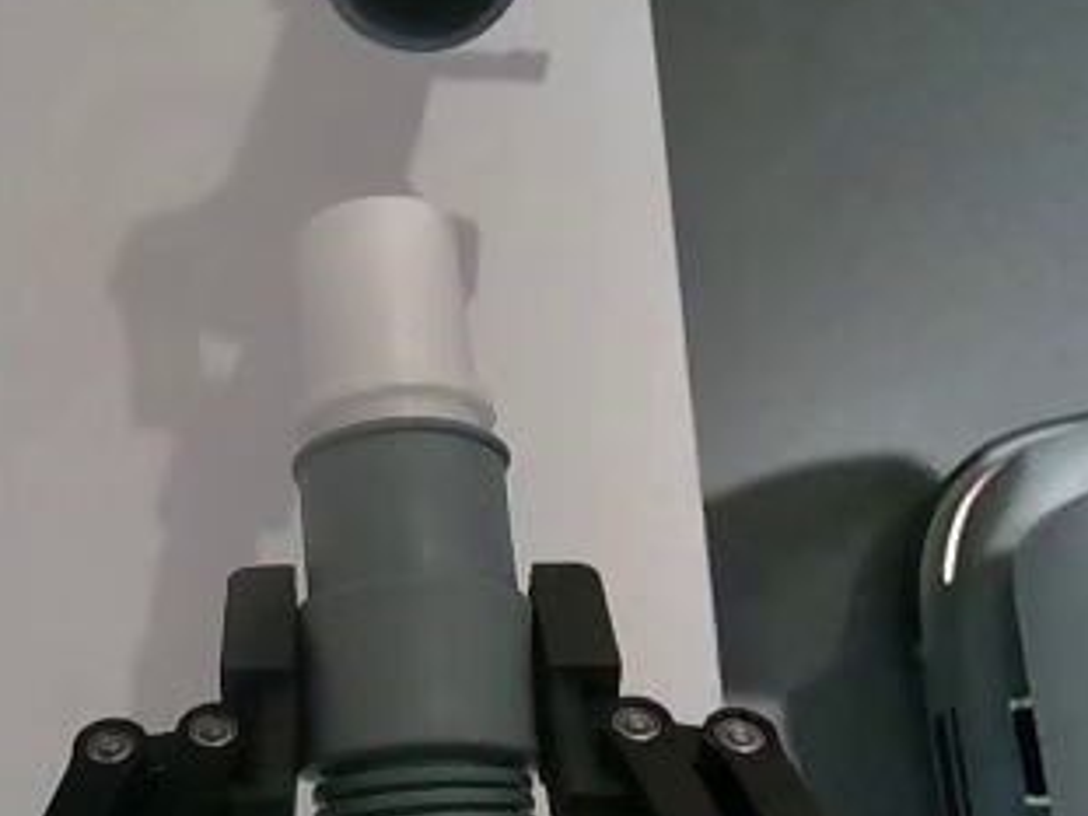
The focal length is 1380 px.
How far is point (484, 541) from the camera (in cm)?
17.7
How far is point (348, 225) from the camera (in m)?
0.194
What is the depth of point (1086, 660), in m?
0.690
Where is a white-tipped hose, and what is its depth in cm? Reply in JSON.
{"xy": [379, 260], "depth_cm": 19.0}
